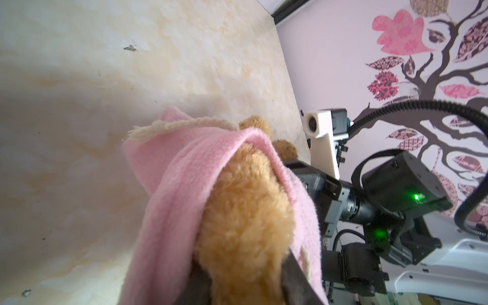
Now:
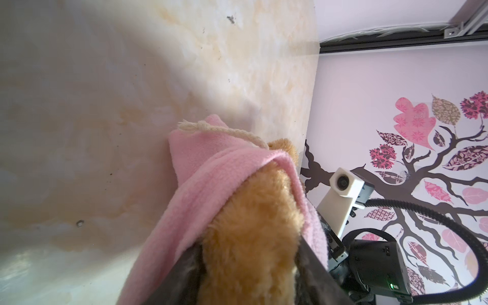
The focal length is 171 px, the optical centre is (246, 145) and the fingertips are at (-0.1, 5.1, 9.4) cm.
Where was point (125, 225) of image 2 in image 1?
[83, 276]
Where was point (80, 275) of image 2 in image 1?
out of view
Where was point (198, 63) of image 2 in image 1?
[106, 103]
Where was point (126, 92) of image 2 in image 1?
[28, 164]
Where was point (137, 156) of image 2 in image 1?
[70, 210]
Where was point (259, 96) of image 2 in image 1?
[206, 98]
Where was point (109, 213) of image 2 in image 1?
[58, 273]
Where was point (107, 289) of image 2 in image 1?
out of view
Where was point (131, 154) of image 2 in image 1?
[61, 213]
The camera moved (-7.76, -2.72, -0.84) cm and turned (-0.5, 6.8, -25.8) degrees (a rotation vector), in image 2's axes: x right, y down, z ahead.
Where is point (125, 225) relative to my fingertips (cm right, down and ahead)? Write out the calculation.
Same point in image 1: (83, 276)
Lens distortion: small
Without the rotation = (83, 276) rotated by (0.5, -6.8, 25.8) degrees = (-9, 193)
Shift in x = -9 - 125 = -134 px
Pixels from centre = -9 - 246 = -255 px
Depth = (focal length * move right - pixels from centre * move ahead) / shift = (171 * (-7.76) - (-255) * (-0.84)) / (-134) = (-1326.96 - 214.2) / (-134) = -1541.16 / (-134) = 11.5 cm
Right of the camera ~ -8.2 cm
Down from the camera ~ 5.1 cm
Offset = (right, down, depth) - fingertips = (-8.2, 5.1, 11.5) - (-0.1, 5.1, 9.4) = (-8.1, 0.0, 2.1) cm
Between the fingers? no
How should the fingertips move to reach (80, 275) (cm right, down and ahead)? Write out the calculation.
Same point in image 1: out of view, so can't triangulate
Estimated depth ~ 10.0 cm
Right of the camera ~ -9.8 cm
Down from the camera ~ 7.2 cm
Offset = (right, down, depth) - fingertips = (-9.8, 7.2, 10.0) - (-0.1, 5.1, 9.4) = (-9.7, 2.1, 0.6) cm
Between the fingers? no
